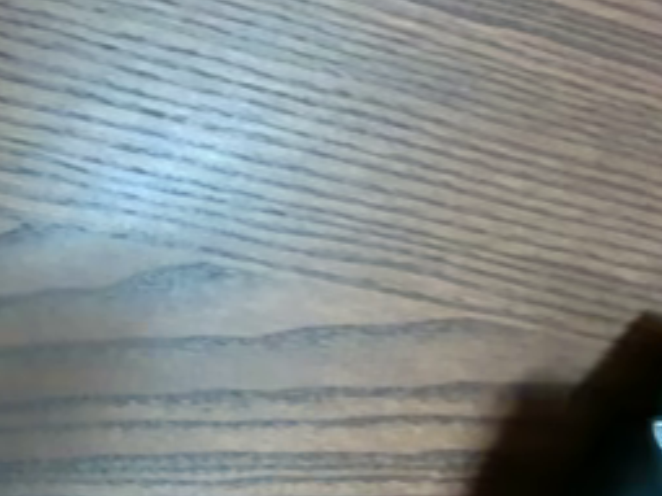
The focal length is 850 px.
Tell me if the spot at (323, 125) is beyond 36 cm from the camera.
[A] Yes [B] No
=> B
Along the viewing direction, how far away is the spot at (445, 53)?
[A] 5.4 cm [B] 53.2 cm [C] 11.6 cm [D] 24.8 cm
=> D
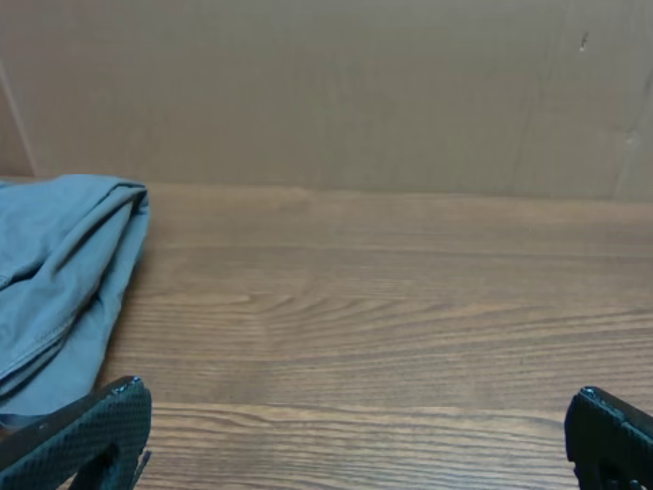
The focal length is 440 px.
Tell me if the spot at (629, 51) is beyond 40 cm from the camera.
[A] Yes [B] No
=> A
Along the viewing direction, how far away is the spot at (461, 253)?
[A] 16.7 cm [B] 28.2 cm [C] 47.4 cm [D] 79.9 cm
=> C
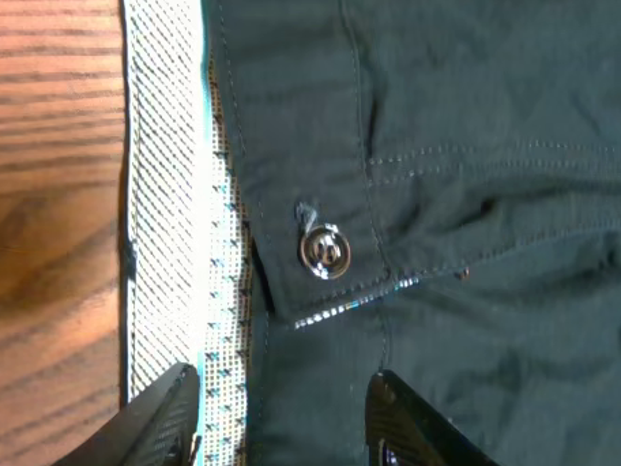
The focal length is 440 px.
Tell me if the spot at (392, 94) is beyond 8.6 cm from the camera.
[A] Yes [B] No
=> A
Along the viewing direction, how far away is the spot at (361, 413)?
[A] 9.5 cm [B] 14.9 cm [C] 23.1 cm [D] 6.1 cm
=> B
